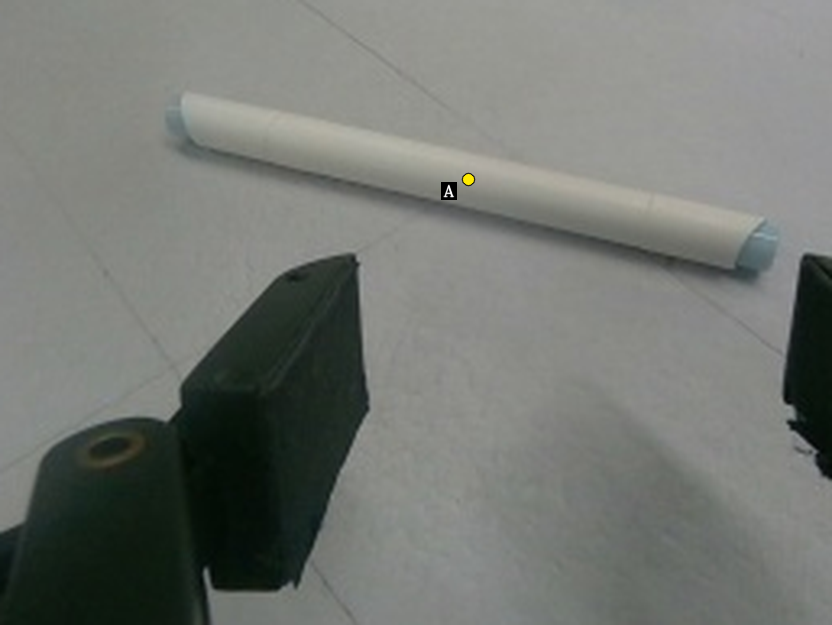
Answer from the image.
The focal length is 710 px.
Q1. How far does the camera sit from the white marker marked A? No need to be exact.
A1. 161 millimeters from the camera.

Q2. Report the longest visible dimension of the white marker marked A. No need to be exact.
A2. Best guess, 146 millimeters.

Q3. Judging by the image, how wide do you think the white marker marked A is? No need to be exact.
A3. Around 12 millimeters across.

